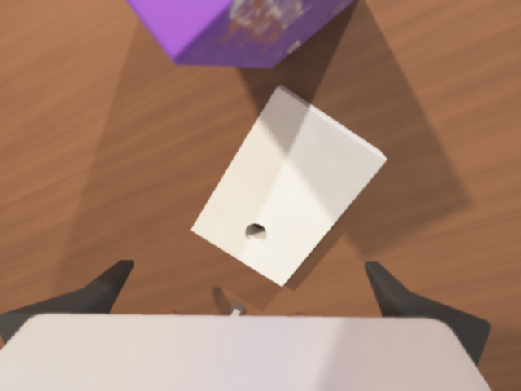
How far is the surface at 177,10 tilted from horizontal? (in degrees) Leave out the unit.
0
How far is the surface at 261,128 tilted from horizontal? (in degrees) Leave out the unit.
0
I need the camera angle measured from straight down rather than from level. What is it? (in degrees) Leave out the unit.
23
